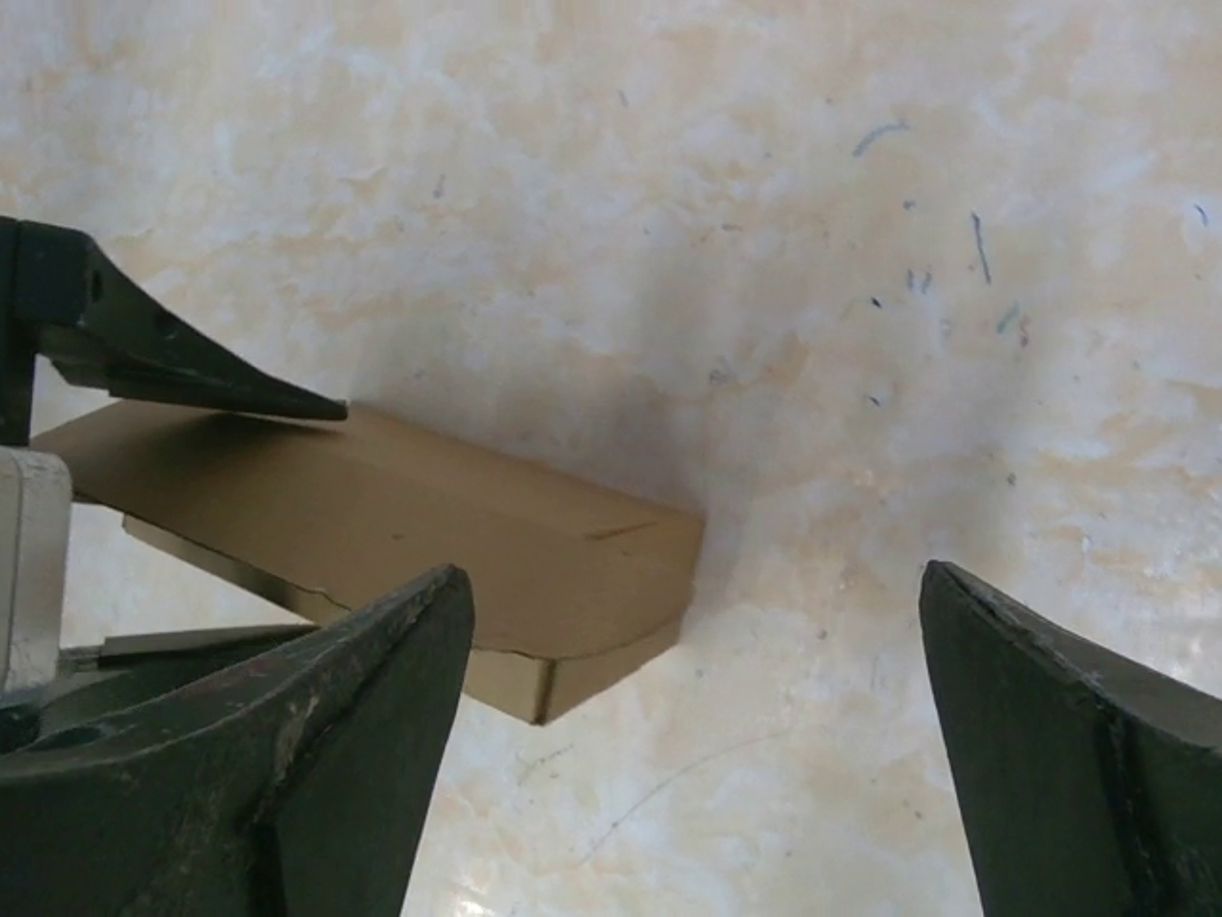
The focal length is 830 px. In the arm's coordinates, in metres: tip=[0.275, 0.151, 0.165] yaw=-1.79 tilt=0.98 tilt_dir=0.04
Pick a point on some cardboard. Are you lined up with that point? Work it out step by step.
Cardboard: at (316, 511)
Spot straight below the gripper: (853, 551)
Gap right in the picture ≈ -0.123 m
Gap up in the picture ≈ 0.011 m
Picture right, in the arm's axes = (cos(yaw), sin(yaw)) = (cos(-1.79), sin(-1.79)) = (-0.217, -0.976)
Picture up, in the arm's axes = (-sin(yaw), cos(yaw)) = (0.976, -0.217)
Move = gap right · picture right + gap up · picture up = -0.123 · (-0.217, -0.976) + 0.011 · (0.976, -0.217) = (0.037, 0.118) m
Target = tip + move = (0.275, 0.151) + (0.037, 0.118) = (0.312, 0.269) m
Distance to move = √(0.037² + 0.118²) = 0.124 m
Lined up (within 0.02 m)? 0.124 ≥ 0.02, so no
